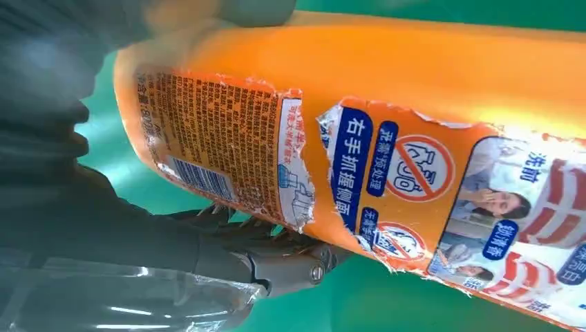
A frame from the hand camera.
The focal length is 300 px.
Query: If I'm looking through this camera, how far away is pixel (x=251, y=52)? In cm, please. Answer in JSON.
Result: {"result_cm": 8.7}
